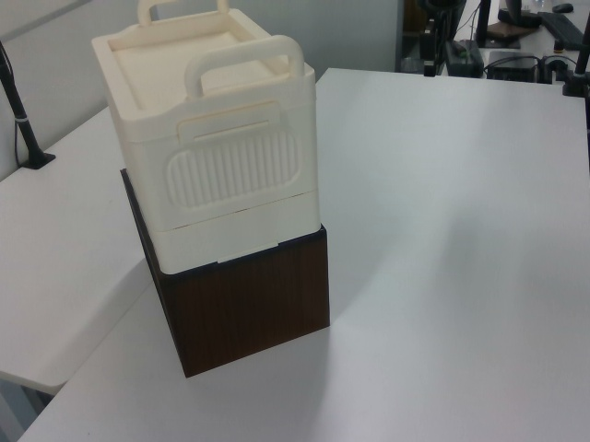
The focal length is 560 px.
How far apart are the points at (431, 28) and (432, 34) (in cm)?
1.5
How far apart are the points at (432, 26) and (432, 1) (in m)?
0.041
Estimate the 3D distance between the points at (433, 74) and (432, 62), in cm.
2.8
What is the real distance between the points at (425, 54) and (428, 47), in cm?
2.2
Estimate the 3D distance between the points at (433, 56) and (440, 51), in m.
0.086
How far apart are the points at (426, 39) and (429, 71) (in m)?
0.081
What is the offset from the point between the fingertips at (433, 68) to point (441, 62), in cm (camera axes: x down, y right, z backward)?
-1.6, 1.7, -1.1
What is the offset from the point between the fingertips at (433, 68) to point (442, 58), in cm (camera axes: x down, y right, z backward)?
-2.1, 1.9, -0.5
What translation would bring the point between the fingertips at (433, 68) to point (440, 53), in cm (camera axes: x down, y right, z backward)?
-2.9, 1.3, -0.1
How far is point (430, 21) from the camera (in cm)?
98.4
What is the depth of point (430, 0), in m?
0.961
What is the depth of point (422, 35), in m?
0.975
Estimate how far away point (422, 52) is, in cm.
100.3
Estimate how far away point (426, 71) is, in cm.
104.7
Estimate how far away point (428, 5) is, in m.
0.970
